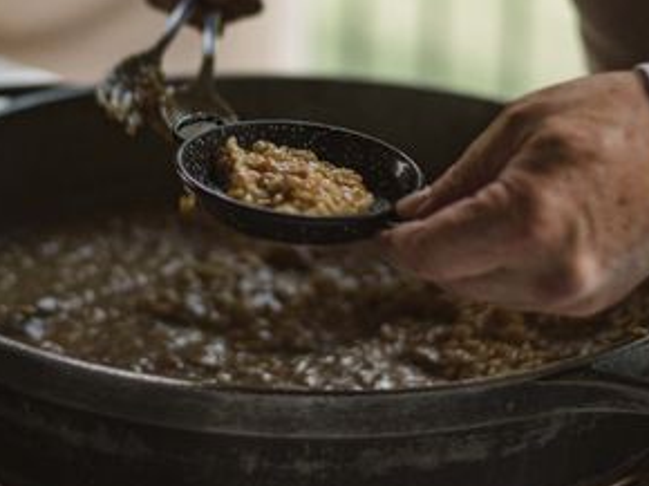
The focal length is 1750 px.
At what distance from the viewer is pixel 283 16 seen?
3.28m

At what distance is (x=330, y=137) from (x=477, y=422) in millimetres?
277

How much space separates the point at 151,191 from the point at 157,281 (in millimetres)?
210

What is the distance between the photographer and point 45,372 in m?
1.13

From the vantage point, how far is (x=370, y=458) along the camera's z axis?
1138 mm

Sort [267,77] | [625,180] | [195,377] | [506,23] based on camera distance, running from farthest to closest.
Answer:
[506,23] → [267,77] → [195,377] → [625,180]

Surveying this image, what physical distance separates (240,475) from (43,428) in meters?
0.14

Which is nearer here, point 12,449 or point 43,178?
point 12,449

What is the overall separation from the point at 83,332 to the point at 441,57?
13.8 ft

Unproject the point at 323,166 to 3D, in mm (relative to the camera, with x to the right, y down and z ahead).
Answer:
(-1, -56, 1273)

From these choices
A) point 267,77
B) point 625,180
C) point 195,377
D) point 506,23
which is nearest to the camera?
point 625,180

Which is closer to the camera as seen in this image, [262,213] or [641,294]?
[262,213]

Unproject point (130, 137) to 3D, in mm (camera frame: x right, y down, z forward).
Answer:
(-192, -104, 1724)

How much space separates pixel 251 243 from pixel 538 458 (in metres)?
0.54

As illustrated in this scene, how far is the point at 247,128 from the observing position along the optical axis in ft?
4.27

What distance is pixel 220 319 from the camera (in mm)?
1498

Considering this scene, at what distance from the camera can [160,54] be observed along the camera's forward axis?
1582mm

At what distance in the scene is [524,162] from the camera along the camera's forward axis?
1066mm

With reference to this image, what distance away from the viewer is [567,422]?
1184mm

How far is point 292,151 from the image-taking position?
128cm

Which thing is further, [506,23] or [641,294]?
[506,23]

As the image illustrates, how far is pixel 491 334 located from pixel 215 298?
0.25 metres

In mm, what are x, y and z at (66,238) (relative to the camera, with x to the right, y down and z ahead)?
(-248, -4, 1669)
